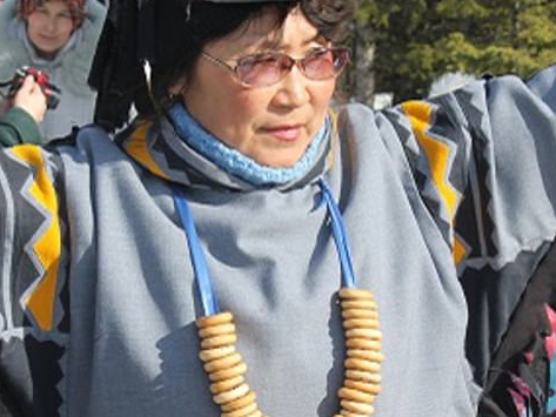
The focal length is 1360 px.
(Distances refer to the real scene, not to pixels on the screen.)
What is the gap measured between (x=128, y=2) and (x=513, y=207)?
2.32 ft

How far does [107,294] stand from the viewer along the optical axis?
6.68 ft

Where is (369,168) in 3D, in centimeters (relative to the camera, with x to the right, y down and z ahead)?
(15, -6, 219)

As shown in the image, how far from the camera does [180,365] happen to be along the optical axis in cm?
203

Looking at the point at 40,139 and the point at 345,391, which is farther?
the point at 40,139

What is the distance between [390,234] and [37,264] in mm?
561

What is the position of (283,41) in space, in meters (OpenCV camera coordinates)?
(0.01, -0.26, 2.13)

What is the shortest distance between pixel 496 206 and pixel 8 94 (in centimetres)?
247

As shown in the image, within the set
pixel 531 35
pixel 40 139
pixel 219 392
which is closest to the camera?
pixel 219 392

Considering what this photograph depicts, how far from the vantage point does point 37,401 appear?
2091 millimetres

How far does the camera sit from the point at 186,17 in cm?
213

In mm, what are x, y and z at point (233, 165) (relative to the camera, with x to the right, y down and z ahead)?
(-69, -68, 2108)

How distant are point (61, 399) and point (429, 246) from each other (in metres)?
0.63

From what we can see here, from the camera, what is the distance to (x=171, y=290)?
2.05 meters

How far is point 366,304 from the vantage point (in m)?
2.07

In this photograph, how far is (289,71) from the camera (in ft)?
6.95

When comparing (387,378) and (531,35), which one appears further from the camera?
(531,35)

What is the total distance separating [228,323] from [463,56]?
37.7 feet

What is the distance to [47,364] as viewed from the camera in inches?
81.9

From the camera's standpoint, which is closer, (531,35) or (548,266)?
(548,266)

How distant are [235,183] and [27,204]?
0.32 metres

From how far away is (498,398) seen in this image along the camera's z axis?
2.34 m

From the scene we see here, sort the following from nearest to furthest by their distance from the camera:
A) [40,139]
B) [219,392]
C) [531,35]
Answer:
[219,392]
[40,139]
[531,35]
